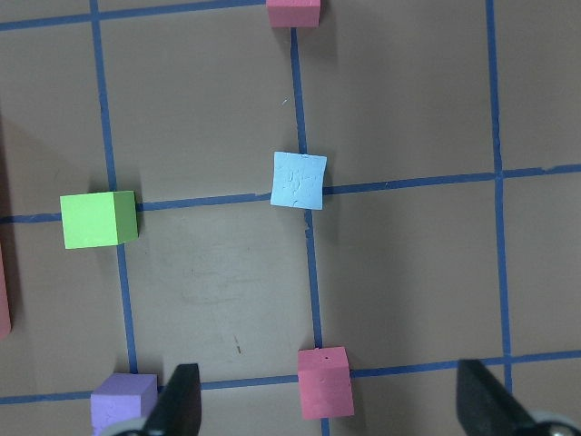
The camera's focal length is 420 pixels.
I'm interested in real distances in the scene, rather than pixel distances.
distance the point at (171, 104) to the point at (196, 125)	4.0 cm
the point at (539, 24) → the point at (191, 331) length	57.0 cm
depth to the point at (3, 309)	52.3 cm
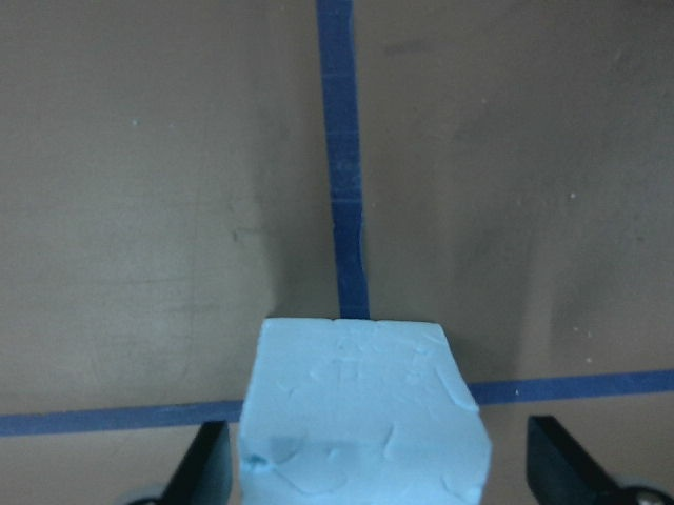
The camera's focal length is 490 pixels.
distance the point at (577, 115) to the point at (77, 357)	18.3 cm
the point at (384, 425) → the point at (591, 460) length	5.0 cm
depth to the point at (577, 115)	14.6 cm
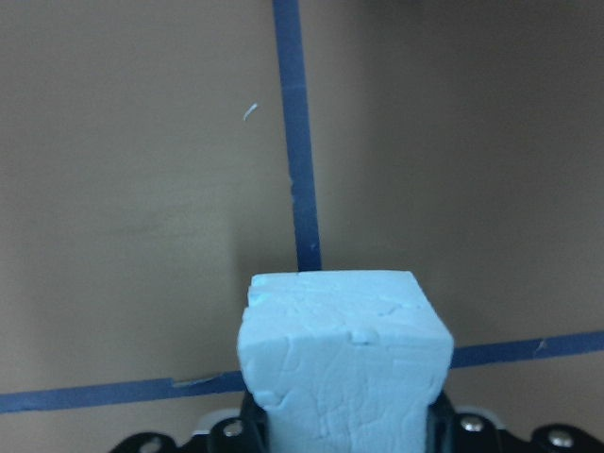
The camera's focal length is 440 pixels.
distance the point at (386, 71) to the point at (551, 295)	12.2 cm
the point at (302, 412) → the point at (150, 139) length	11.9 cm
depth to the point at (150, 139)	17.5 cm
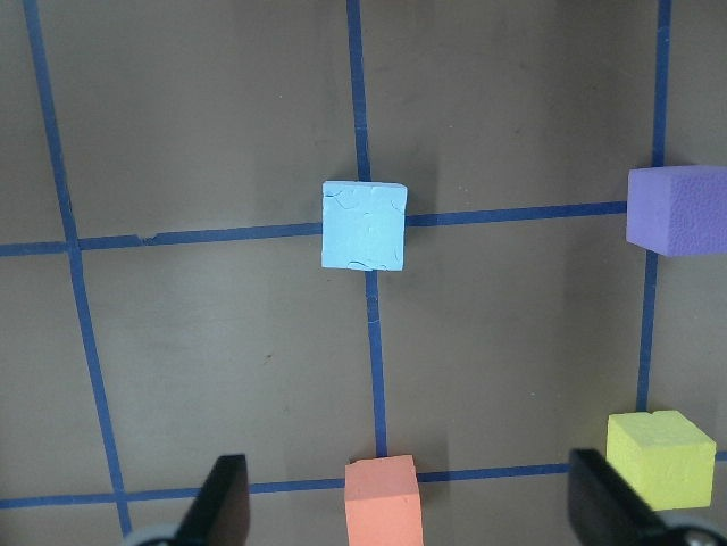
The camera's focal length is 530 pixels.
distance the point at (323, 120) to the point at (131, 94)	14.9 cm
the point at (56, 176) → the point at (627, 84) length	45.7 cm
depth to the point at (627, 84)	41.1 cm
